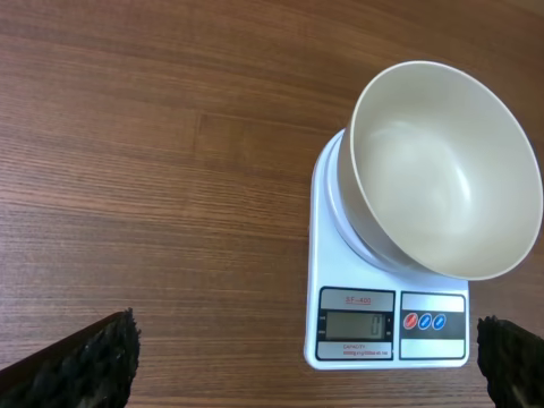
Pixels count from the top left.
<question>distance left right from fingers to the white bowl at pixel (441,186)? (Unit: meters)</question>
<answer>I'd say 0.113m to the right.</answer>
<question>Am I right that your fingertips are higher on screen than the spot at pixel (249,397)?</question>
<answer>Yes.</answer>
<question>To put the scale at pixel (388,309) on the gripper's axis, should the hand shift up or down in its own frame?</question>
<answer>It's down.</answer>
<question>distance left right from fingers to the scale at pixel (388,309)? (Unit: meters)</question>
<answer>I'd say 0.059m to the right.</answer>
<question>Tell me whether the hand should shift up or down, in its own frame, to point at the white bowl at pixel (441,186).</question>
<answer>Go down.</answer>
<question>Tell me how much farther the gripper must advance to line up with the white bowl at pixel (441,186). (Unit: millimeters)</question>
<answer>Close to 236mm.</answer>
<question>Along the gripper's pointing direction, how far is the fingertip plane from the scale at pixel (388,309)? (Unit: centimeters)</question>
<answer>Approximately 16.3cm.</answer>
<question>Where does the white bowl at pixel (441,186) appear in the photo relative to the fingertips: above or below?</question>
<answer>In the photo, the white bowl at pixel (441,186) is above the fingertips.</answer>
